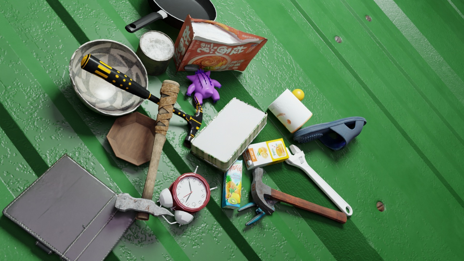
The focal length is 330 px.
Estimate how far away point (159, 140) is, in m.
0.712
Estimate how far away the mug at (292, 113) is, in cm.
97.1
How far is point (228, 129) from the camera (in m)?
0.837
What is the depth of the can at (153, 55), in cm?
86.7
